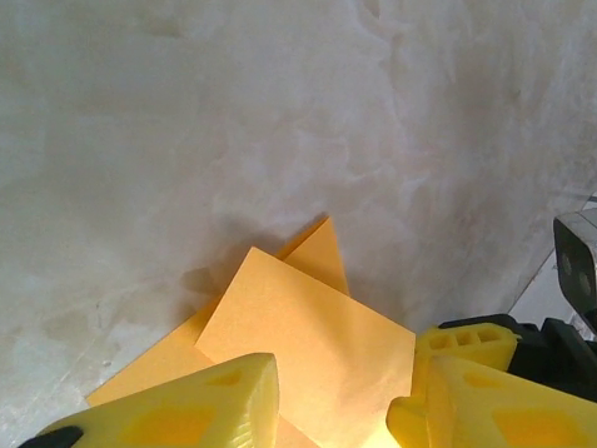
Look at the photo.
> Would moving the gripper 1 inch in its pointing direction leave it still before the layered orange paper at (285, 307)? Yes or no?
Yes.
> State the lateral offset of the layered orange paper with respect to the gripper tips. Give it in inches.
0.9 inches to the left.
